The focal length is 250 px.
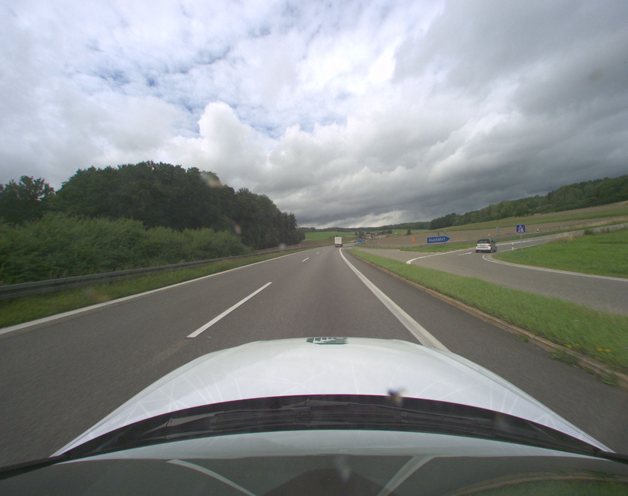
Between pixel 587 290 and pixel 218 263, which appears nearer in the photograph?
pixel 587 290

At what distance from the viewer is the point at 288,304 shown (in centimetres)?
646

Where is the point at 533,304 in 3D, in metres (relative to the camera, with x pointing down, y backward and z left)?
(1.00, -4.37, -3.96)

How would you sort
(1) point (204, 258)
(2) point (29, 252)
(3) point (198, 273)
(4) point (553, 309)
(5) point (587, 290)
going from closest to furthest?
(4) point (553, 309) → (5) point (587, 290) → (2) point (29, 252) → (3) point (198, 273) → (1) point (204, 258)

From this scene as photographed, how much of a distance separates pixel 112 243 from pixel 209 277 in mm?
4011

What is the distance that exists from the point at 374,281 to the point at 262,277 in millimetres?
5254

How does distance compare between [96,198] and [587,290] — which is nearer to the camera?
[587,290]

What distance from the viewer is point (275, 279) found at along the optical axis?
11.0 m

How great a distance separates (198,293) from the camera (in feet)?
27.0

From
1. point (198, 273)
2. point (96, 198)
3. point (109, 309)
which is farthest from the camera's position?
point (96, 198)

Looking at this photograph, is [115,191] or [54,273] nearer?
[54,273]

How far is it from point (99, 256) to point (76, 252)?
0.65m

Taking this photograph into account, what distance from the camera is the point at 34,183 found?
69.8 m

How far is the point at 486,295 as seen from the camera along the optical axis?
18.4ft

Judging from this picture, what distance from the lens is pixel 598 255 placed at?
14646 mm

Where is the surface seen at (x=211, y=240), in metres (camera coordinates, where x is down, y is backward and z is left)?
(-0.52, -18.53, 7.39)

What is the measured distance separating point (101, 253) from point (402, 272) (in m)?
11.6

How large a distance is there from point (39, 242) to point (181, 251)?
6334 mm

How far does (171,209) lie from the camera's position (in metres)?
78.8

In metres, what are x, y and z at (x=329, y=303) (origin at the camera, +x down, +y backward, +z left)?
(1.40, -6.48, -0.40)

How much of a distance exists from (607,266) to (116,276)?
19563 mm

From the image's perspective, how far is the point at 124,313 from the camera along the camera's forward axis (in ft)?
19.9

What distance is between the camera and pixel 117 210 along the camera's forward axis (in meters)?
64.9
